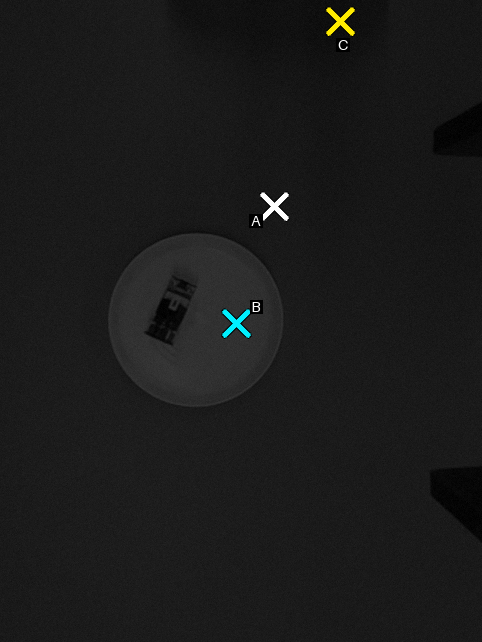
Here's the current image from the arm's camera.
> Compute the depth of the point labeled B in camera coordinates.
It's roughly 58.7 centimetres from the lens.
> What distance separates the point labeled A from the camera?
Roughly 59.0 centimetres.
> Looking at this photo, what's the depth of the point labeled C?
Roughly 58.5 centimetres from the viewpoint.
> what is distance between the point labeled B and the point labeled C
approx 37.1 centimetres
